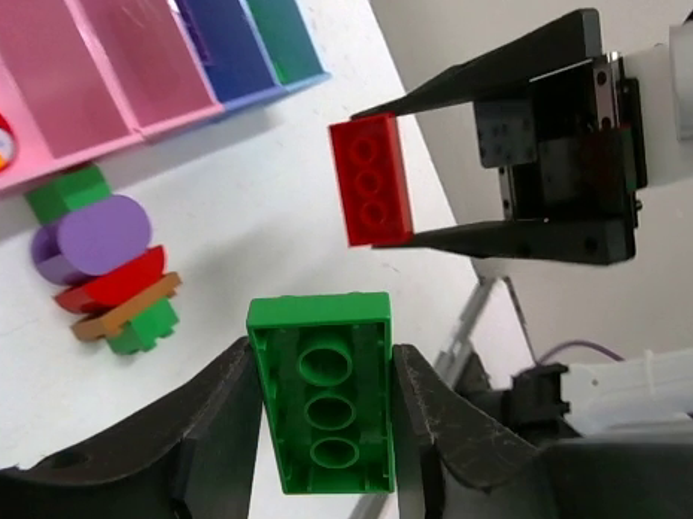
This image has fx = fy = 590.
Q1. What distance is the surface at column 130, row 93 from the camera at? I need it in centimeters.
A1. 40.5 centimeters

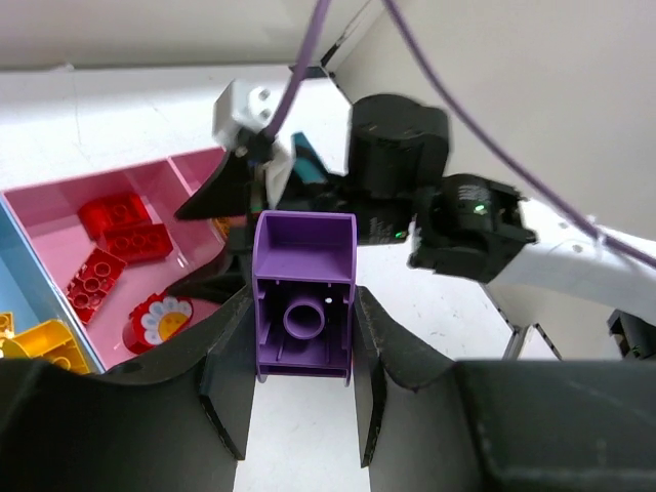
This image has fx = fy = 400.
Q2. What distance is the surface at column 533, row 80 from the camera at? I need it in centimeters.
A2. 72.9 centimeters

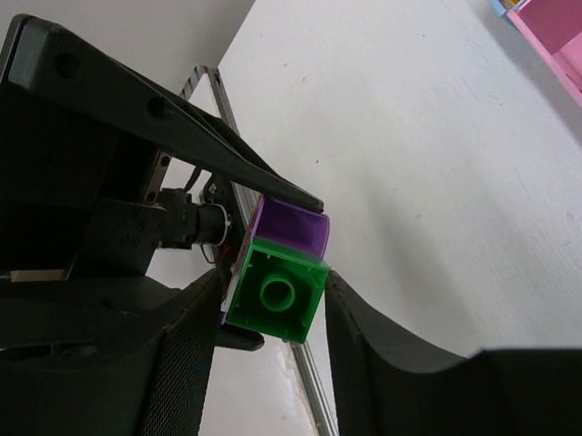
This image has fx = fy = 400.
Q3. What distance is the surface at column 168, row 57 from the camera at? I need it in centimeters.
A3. 73.5 centimeters

